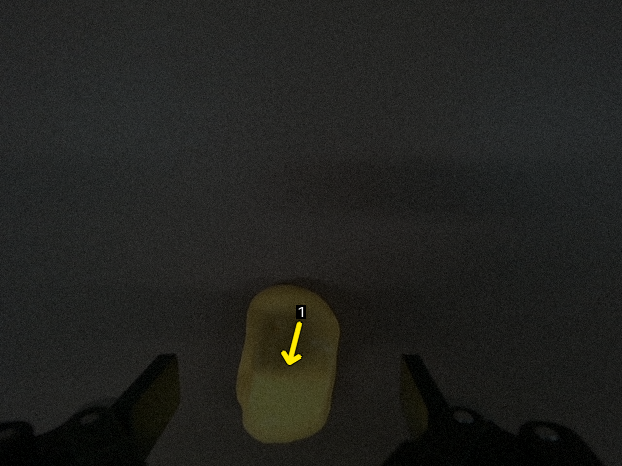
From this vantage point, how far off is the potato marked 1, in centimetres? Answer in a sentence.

Measured from the camera, the potato marked 1 is 18.5 centimetres away.

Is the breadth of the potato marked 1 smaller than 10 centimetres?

Yes

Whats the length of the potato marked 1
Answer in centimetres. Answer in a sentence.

The maximum extent of the potato marked 1 is roughly 8.1 centimetres.

